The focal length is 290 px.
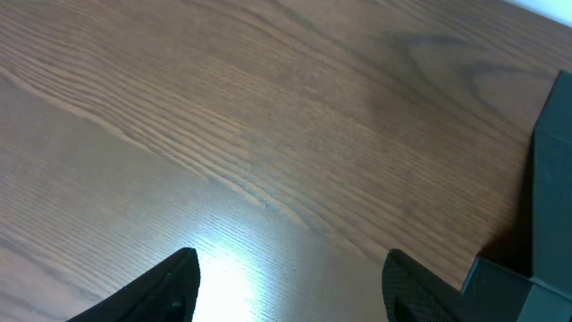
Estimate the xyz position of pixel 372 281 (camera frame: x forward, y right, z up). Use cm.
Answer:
(34.1, 9.9, -14.1)

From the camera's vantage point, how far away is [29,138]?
0.38 metres

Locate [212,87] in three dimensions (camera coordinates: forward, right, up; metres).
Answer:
(0.365, -0.095, 0.093)

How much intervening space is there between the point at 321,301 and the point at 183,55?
1.147 ft

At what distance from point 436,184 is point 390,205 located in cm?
6.0

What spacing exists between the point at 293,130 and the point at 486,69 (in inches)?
9.61

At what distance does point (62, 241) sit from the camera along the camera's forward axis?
0.36 meters

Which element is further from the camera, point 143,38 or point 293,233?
point 143,38

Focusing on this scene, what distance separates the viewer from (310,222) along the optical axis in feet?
1.15

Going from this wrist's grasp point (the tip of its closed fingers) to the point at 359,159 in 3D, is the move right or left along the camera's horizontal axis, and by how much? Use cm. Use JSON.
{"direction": "right", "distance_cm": 8.7}

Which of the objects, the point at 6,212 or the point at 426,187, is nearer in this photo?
the point at 426,187

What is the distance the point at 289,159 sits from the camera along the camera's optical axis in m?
0.35

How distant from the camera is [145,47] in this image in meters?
0.37

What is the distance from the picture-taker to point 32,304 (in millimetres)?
364

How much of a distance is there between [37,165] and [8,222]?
0.08 metres

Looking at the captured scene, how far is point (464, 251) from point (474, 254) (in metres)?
0.01

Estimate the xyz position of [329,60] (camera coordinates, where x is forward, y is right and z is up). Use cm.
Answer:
(35.9, 5.1, 12.5)

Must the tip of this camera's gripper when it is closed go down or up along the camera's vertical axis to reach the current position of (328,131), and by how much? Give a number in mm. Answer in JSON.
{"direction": "up", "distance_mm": 70}

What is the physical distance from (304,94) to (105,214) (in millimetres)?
292

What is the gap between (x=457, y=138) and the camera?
34.4cm

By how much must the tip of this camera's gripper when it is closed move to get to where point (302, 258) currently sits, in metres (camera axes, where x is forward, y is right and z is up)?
(0.252, 0.018, -0.083)

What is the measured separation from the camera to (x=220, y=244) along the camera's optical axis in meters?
0.35

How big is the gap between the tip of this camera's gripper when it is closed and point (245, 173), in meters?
0.27

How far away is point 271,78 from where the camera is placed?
361 mm
